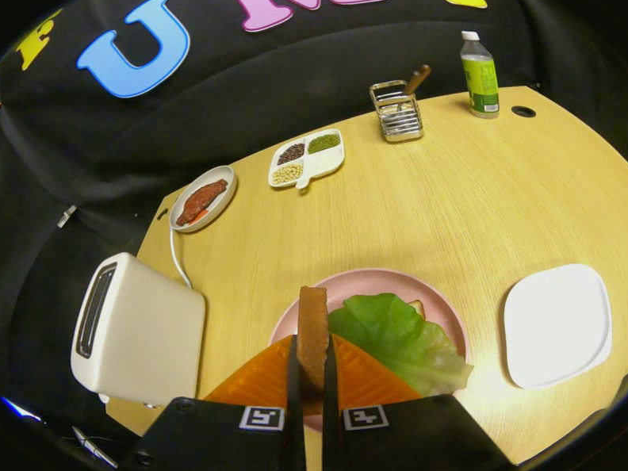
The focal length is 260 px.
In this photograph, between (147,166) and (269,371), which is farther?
(147,166)

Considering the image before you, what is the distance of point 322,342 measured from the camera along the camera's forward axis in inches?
4.84

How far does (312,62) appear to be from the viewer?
46.6 cm

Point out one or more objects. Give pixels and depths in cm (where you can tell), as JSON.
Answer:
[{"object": "desk", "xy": [436, 202], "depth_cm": 31.2}, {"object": "pink plate", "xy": [384, 280], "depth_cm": 26.1}, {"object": "wire rack", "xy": [398, 111]}, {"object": "leafy greens", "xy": [404, 337], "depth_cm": 19.8}, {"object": "white tray", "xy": [557, 324]}, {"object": "toaster", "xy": [139, 329], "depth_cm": 23.0}]

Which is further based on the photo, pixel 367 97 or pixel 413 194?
pixel 367 97

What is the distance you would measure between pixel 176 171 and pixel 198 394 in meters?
0.715

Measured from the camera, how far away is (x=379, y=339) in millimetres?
206

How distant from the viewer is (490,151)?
318 mm

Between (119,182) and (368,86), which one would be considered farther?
(119,182)

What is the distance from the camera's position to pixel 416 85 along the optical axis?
0.295 metres

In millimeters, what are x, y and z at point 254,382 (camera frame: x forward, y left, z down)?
(90, 25, 70)

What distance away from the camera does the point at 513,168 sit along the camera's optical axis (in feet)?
0.924

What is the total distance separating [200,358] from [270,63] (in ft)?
2.200

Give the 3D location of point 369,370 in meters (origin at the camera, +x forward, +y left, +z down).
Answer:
(0.100, -0.025, 0.070)

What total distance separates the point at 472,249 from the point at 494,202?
0.085 meters

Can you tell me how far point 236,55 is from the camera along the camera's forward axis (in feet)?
1.420

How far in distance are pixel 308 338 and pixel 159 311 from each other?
0.240 m

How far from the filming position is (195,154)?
0.672 metres
